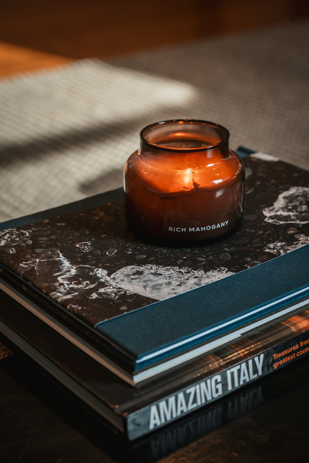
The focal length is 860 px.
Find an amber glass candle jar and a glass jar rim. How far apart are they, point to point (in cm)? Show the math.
Amber glass candle jar: pixel (184, 183), depth ~ 69.5 cm
Glass jar rim: pixel (184, 122), depth ~ 74.9 cm
Gap in the image plane ~ 5.7 cm
Depth gap = 74.9 - 69.5 = 5.4 cm
Straight-line distance = sqrt(gap in the image plane**2 + depth gap**2) = sqrt(5.7**2 + 5.4**2) = 7.9 cm
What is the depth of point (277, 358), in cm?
64.8
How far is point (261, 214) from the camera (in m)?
0.763
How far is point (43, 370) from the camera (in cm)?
66.3
